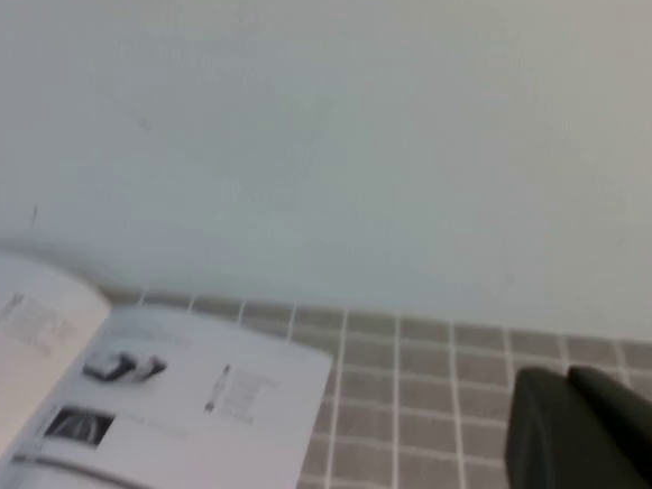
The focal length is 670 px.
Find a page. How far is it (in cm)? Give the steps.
Position in the image: (176, 399)
Opposite edges: (54, 398), (321, 398)
Size in the image = 321 − 54 = 267 px
Actual size ≈ 21.3 cm
Distance from the camera = focal length × actual size / size in the image = 670 × 21.3 / 267 = 53.4 cm
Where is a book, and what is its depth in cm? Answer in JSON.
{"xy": [66, 390], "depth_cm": 54.1}
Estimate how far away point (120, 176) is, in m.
0.581
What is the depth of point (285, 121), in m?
0.521
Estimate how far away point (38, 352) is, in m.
0.556
